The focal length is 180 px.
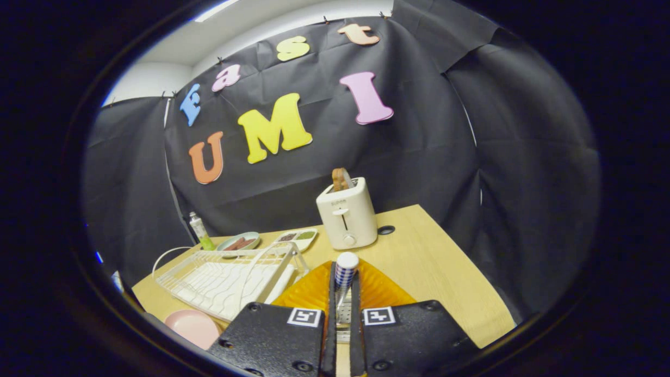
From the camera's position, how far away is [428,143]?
2.167 feet

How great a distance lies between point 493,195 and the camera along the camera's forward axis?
0.513 meters

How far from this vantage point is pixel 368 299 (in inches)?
3.15

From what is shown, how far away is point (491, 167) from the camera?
1.615ft

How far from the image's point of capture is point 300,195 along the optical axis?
768 mm

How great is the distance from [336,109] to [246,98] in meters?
0.504

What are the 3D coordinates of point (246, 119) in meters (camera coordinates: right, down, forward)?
(-0.455, -0.398, 0.740)

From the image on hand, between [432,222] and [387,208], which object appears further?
[387,208]

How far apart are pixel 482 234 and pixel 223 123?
5.038 ft

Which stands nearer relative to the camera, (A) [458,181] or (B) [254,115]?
(A) [458,181]

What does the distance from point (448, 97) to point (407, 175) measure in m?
0.487

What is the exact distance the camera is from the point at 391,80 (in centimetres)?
61.9

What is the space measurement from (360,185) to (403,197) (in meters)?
0.387

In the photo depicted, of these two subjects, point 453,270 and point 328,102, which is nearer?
point 453,270

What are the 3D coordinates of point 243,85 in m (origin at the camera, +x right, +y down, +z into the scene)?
(-0.524, -0.664, 0.705)

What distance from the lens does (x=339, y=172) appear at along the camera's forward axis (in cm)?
47.5

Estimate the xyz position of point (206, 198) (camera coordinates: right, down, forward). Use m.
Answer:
(-0.766, 0.062, 0.835)

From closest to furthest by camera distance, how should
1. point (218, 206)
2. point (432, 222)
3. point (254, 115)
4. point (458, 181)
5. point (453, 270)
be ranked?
1. point (453, 270)
2. point (432, 222)
3. point (458, 181)
4. point (254, 115)
5. point (218, 206)

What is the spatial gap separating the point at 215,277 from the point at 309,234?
1.209 feet

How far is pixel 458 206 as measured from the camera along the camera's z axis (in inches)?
26.84

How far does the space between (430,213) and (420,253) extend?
482 mm

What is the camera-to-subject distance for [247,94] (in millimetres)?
715

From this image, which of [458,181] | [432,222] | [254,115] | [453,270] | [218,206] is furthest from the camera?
[218,206]
